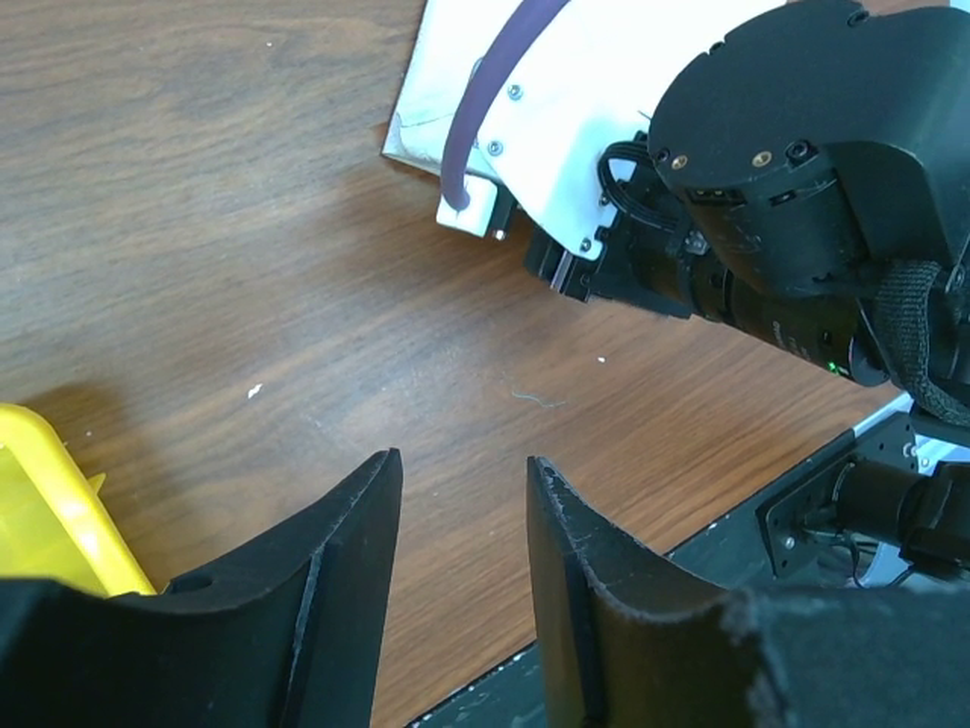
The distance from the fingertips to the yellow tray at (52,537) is 22.9 centimeters.
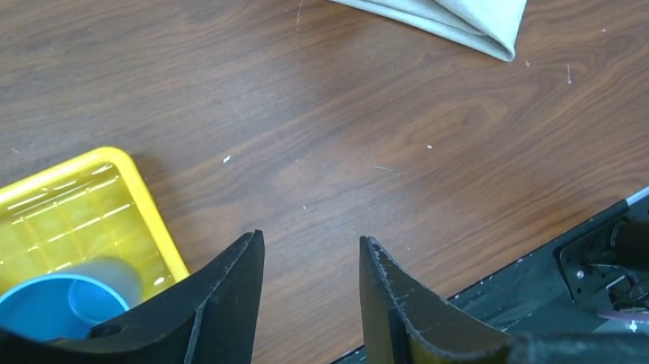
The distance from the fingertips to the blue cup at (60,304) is 30.7 centimeters.
